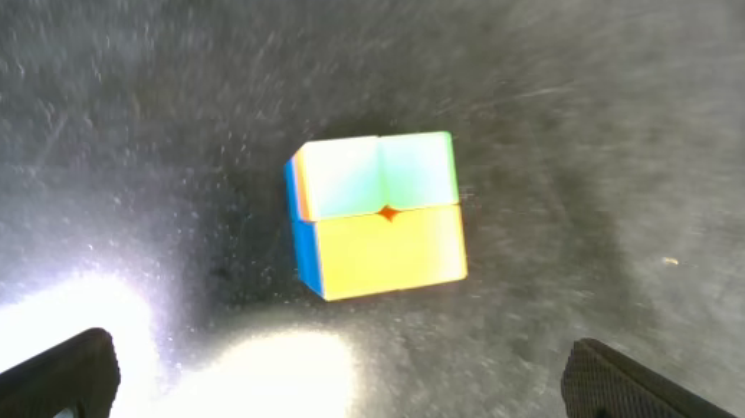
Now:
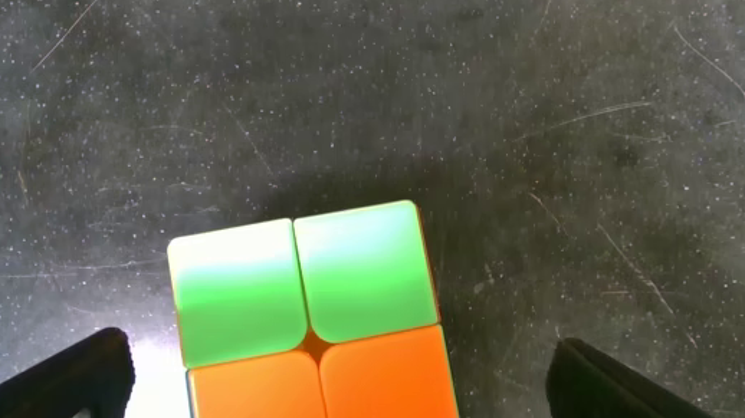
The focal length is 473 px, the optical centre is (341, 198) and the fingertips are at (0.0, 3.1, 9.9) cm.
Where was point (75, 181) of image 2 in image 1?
[178, 105]
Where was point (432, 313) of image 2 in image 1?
[455, 197]
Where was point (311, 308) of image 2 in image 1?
[387, 189]
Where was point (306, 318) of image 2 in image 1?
[384, 195]
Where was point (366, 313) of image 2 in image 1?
[419, 194]
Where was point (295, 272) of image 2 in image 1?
[379, 168]
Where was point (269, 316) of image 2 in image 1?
[363, 193]
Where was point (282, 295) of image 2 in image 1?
[371, 181]
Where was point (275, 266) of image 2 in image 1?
[367, 163]
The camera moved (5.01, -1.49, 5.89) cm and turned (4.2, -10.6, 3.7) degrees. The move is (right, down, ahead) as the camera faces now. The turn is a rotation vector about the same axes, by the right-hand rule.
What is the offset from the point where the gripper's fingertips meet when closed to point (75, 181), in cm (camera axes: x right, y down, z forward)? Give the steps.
In image 1: (178, 105)
Lens distortion: small
Without the rotation = (178, 105) rotated by (-4.2, 10.6, -3.7) degrees = (268, 151)
Disparity in x = 268 - 75 = 193 px
Pixels from centre = 268 - 341 = -73 px
Depth = (focal length · move right - pixels from centre · move ahead) / disparity = (473 · 5.01 - (-73) · 5.89) / 193 = (2369.73 - (-429.97)) / 193 = 2799.7 / 193 = 14.5 cm
Right of the camera = (x - centre x) · depth / focal length = (75 - 341) · 14.5 / 473 = -8.2 cm
Down from the camera = (y - centre y) · depth / focal length = (181 - 198) · 14.5 / 473 = -0.5 cm
Offset = (right, down, depth) - fingertips = (-8.2, -0.5, 14.5) - (0.0, 3.1, 9.9) = (-8.2, -3.6, 4.6) cm
Would the fingertips close on that exact spot? no
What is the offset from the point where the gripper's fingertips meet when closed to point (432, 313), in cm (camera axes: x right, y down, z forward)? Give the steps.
In image 1: (455, 197)
Lens distortion: small
Without the rotation = (455, 197) rotated by (-4.2, 10.6, -3.7) degrees = (554, 222)
Disparity in x = 554 - 432 = 122 px
Pixels from centre = 554 - 341 = 213 px
Depth = (focal length · move right - pixels from centre · move ahead) / disparity = (473 · 5.01 - 213 · 5.89) / 122 = (2369.73 - 1254.57) / 122 = 1115.16 / 122 = 9.1 cm
Right of the camera = (x - centre x) · depth / focal length = (432 - 341) · 9.1 / 473 = 1.8 cm
Down from the camera = (y - centre y) · depth / focal length = (313 - 198) · 9.1 / 473 = 2.2 cm
Offset = (right, down, depth) - fingertips = (1.8, 2.2, 9.1) - (0.0, 3.1, 9.9) = (1.8, -0.9, -0.8) cm
Would the fingertips close on that exact spot? maybe
